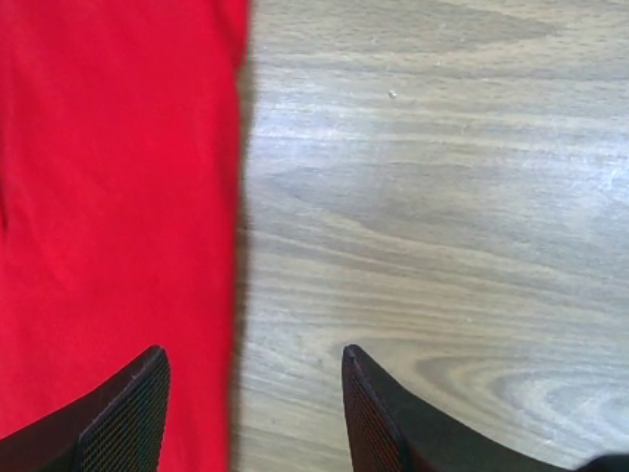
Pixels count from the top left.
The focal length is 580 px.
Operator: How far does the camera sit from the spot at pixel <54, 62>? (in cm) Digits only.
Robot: 25.5
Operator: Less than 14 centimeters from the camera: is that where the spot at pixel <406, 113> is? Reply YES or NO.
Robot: NO
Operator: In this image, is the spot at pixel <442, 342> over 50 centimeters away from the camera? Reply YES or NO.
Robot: NO
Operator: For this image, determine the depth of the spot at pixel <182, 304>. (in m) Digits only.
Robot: 0.251
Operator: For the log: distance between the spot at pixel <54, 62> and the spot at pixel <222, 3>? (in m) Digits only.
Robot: 0.081
